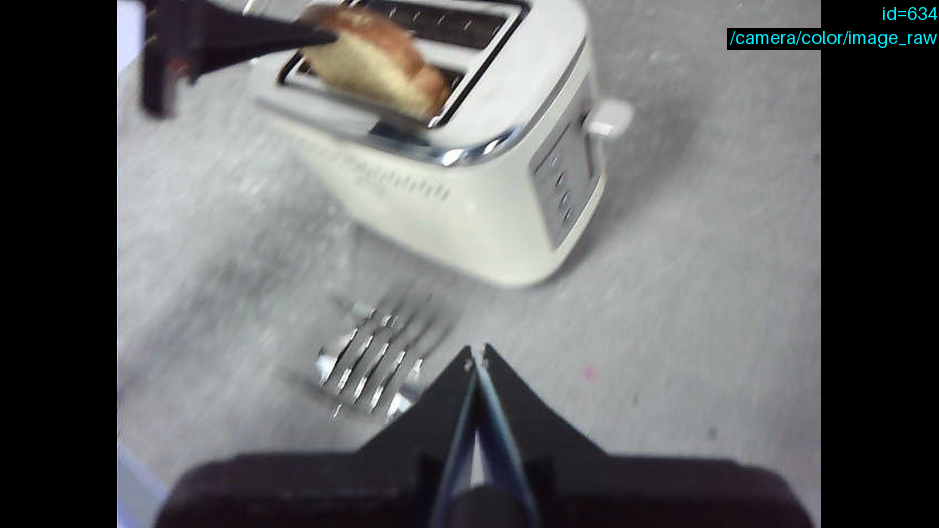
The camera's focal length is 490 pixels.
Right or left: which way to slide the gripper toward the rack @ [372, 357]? Left.
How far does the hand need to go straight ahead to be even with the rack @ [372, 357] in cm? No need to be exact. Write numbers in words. Twenty-eight centimetres.
